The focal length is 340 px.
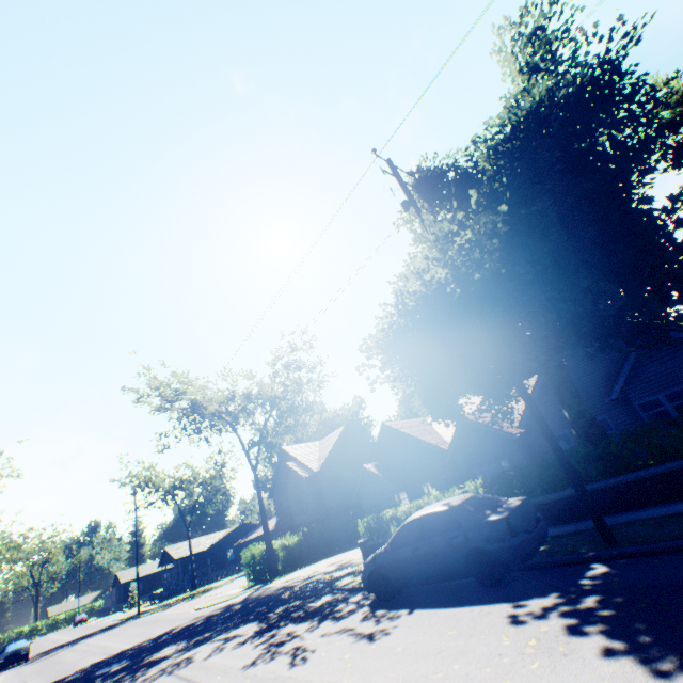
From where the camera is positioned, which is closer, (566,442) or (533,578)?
(533,578)

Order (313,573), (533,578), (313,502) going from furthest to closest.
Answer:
(313,502) → (313,573) → (533,578)

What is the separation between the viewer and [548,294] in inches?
411

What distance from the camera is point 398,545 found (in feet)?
27.9

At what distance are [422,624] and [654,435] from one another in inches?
292

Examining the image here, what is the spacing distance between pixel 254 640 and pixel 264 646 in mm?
1092

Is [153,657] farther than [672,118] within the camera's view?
Yes

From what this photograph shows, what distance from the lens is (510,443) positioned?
1947cm

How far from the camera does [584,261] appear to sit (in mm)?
9062

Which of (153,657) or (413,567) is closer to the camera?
(413,567)

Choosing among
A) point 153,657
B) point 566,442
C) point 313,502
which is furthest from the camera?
point 313,502

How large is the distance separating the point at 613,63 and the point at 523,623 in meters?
11.5

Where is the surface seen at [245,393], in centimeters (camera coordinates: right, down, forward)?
(-849, 460, 3036)

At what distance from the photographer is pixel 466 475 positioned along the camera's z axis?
21.3 metres

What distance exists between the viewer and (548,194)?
855 centimetres

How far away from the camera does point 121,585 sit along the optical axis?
6894 centimetres

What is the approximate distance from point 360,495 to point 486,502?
73.4 feet

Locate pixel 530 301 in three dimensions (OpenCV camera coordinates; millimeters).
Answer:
(5842, -1234, 10531)

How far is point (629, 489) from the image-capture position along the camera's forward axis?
8656 mm

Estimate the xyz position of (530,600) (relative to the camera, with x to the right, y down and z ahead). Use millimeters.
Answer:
(3103, 4239, 5594)

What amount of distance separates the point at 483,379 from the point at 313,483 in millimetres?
26629

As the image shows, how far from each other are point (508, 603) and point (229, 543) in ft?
198

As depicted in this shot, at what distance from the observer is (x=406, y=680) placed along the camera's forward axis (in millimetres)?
4461
